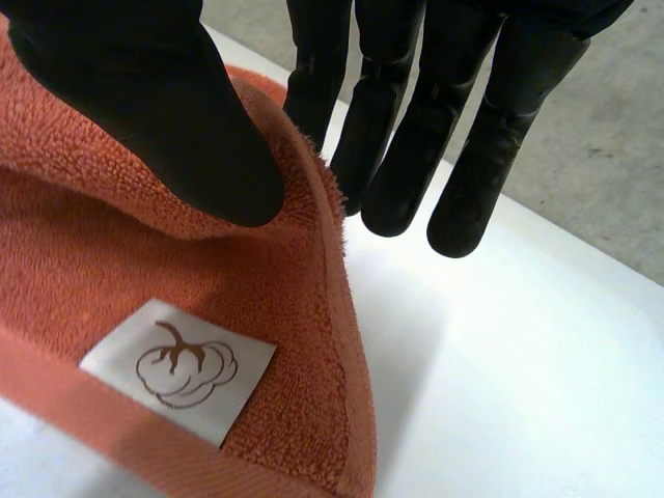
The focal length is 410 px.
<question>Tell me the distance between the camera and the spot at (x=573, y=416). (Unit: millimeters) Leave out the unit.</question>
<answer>302</answer>
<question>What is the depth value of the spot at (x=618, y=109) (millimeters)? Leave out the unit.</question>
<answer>513</answer>
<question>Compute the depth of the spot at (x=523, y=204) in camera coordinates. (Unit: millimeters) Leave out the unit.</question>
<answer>596</answer>
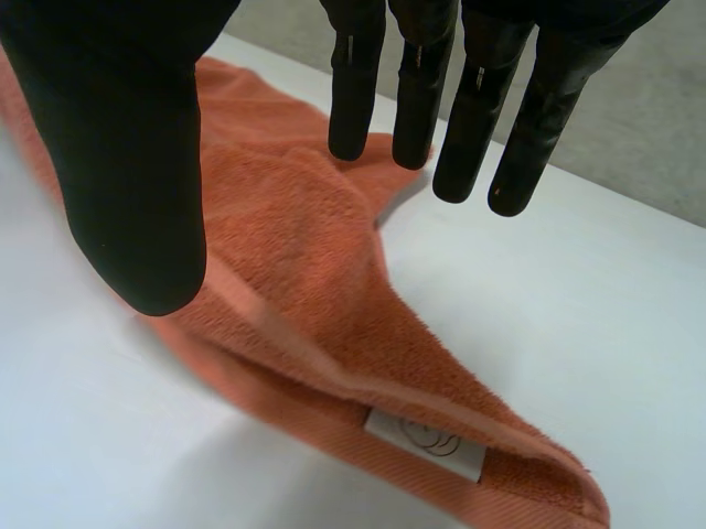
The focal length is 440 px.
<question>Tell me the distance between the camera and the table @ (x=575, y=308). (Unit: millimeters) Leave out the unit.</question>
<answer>413</answer>
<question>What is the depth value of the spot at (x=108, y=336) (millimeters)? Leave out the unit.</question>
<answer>315</answer>
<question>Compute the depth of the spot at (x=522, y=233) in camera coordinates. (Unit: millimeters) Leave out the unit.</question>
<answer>489</answer>
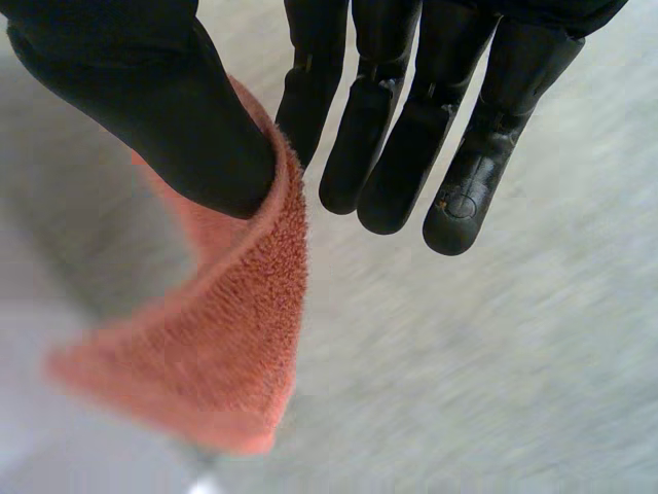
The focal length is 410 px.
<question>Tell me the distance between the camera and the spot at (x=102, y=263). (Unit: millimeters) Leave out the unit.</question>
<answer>595</answer>
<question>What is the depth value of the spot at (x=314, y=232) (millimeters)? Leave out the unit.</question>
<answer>591</answer>
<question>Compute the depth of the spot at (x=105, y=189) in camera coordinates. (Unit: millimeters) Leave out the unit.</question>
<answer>605</answer>
